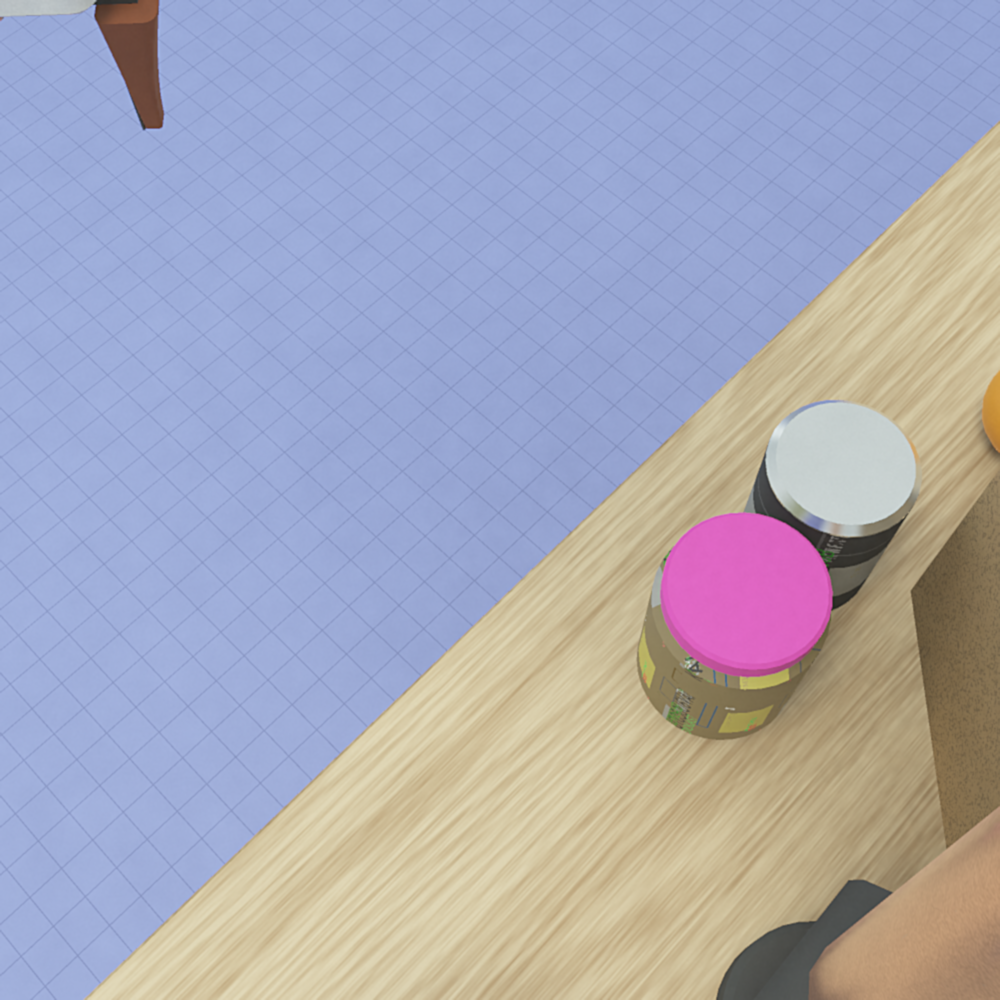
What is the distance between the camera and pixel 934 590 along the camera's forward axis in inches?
25.44

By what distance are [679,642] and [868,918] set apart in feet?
0.60

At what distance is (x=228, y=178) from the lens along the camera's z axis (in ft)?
5.76

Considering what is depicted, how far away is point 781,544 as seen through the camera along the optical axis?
22.79 inches

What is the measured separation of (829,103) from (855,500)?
4.492ft

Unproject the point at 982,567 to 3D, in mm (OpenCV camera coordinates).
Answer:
(222, 31, 578)

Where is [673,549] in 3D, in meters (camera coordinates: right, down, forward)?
(0.080, 0.023, 0.580)

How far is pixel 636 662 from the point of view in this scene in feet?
2.20

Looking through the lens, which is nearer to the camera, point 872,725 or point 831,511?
point 831,511

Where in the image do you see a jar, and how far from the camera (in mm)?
(733,625), 562 mm

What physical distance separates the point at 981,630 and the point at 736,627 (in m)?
0.12

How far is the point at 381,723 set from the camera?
65.9cm

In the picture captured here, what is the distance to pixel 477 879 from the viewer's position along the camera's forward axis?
62.3 centimetres

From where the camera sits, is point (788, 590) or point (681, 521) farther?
point (681, 521)

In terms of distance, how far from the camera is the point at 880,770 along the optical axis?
0.64 meters

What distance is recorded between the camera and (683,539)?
0.58 metres

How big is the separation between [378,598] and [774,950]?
0.94m

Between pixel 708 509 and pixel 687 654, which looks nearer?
pixel 687 654
